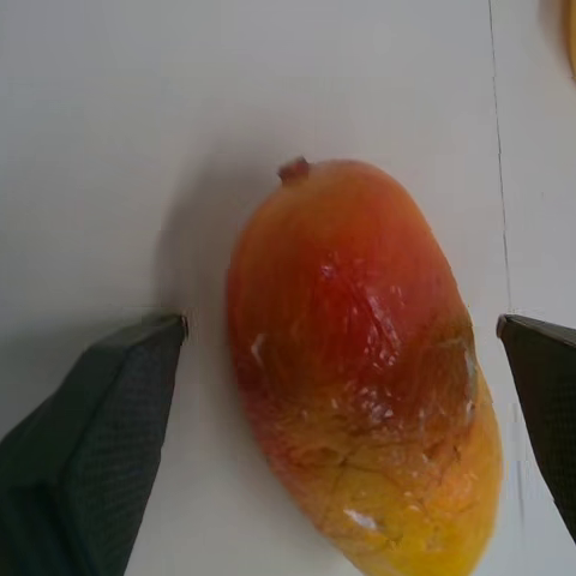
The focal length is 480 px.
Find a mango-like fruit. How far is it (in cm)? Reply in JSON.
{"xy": [363, 360], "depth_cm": 8.1}
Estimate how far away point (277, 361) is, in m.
0.084
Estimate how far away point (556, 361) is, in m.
0.078
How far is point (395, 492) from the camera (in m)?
0.089
